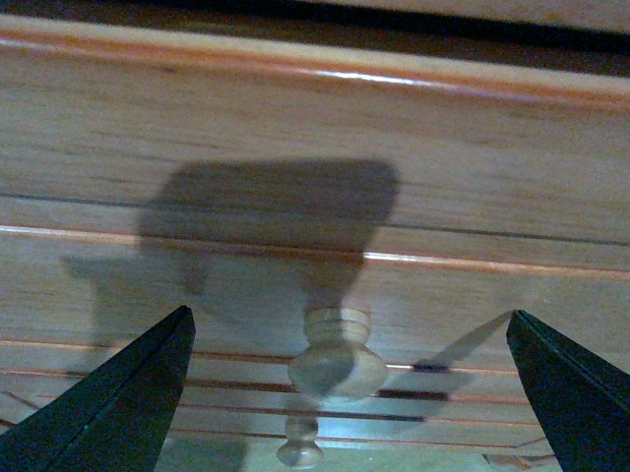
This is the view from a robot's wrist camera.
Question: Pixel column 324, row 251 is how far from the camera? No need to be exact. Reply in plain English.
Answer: The depth at pixel column 324, row 251 is 8cm.

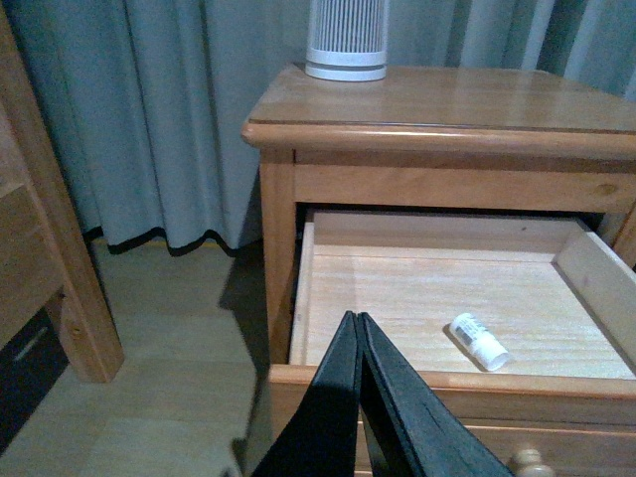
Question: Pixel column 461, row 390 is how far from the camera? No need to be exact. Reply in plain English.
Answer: The depth at pixel column 461, row 390 is 25cm.

